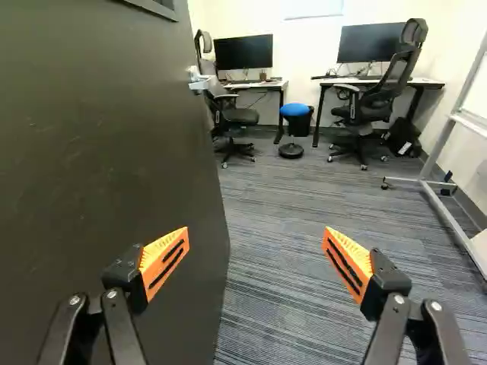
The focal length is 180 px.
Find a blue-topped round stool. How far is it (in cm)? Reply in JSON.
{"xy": [297, 113], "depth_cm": 192.2}
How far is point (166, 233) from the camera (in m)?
0.41
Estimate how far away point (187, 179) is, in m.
0.53
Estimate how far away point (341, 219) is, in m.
1.40
